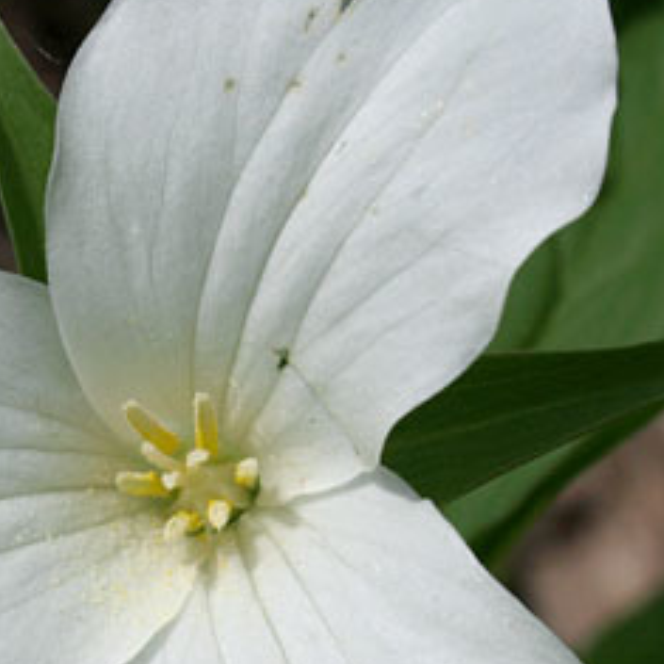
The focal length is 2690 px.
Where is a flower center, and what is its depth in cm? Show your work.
Pixel: (190, 473)
Endpoints: (122, 405), (233, 521)
Size in the image = √((233 − 122)² + (521 − 405)²) = 161 px
Real size ≈ 1.2 cm
Depth = focal length × real size / size in the image = 2690 × 1.2 / 161 = 20.0 cm
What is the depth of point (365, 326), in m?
0.191
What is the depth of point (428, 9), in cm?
18.8
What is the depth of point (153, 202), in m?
0.196
